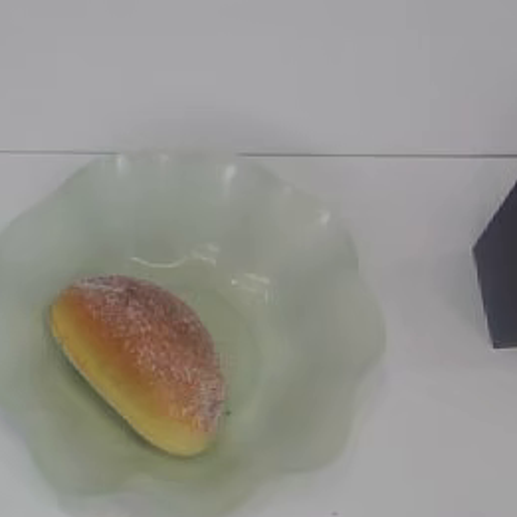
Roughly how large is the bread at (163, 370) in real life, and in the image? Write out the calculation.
Actual size ≈ 10.8 cm
Opposite edges: (76, 283), (216, 423)
Size in pixels = √((216 − 76)² + (423 − 283)²) = 198 px
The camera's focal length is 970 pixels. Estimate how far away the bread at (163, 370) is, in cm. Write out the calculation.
Depth = focal length × actual size ÷ size in pixels = 970 × 10.8 ÷ 198 = 52.9 cm
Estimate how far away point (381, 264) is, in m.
0.618
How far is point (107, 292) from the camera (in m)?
0.519
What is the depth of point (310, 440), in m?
0.524
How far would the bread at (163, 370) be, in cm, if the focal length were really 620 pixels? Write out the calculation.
Depth = focal length × actual size ÷ size in pixels = 620 × 10.8 ÷ 198 = 33.8 cm
